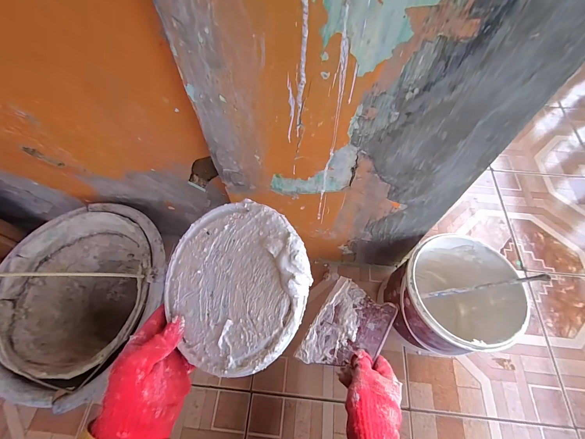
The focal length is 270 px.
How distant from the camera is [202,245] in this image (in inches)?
12.18

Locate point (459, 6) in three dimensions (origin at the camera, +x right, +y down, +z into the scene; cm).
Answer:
(11.8, -15.0, 18.9)

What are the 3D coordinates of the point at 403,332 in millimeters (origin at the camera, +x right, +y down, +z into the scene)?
(211, 213, 509)

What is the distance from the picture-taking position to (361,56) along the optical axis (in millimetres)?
223

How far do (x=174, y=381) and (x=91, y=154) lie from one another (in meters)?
0.367

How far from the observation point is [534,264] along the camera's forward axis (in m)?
0.644

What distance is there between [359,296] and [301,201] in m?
0.216

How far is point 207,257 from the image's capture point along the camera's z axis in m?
0.303

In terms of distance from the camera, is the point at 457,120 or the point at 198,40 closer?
the point at 198,40

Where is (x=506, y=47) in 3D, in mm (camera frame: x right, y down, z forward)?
(166, -133, 208)

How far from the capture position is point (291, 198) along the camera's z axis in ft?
1.383

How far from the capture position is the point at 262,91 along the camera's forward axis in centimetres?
25.6

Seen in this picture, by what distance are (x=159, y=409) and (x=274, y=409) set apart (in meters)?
0.315

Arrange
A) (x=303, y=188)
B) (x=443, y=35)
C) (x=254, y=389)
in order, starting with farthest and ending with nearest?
1. (x=254, y=389)
2. (x=303, y=188)
3. (x=443, y=35)

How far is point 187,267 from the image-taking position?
0.311 metres

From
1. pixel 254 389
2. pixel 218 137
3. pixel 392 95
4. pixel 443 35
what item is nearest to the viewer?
pixel 443 35

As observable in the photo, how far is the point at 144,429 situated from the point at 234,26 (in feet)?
1.183

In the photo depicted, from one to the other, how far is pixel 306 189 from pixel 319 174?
0.042 m

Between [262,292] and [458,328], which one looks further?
[458,328]

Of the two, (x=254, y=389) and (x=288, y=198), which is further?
(x=254, y=389)

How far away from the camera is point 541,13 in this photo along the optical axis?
0.618ft

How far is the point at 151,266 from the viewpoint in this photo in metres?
0.449

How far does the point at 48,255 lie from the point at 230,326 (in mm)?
443
